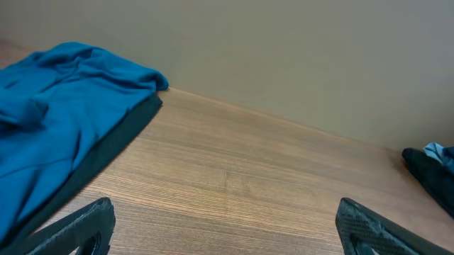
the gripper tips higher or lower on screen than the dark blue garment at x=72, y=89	lower
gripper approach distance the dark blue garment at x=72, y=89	32.4 centimetres
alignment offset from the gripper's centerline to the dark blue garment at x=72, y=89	27.8 centimetres to the left; 4.5 centimetres down
